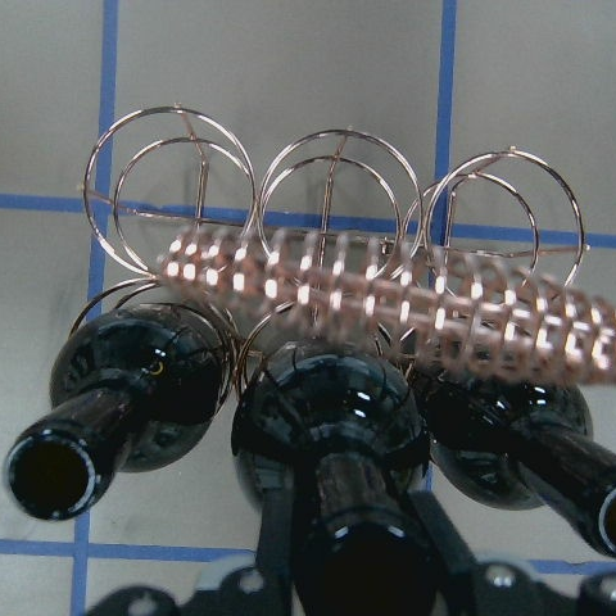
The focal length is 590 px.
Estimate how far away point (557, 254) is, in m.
0.423
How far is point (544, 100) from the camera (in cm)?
42.1
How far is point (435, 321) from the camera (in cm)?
9.6
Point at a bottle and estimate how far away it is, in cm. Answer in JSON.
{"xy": [140, 377], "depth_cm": 21.9}
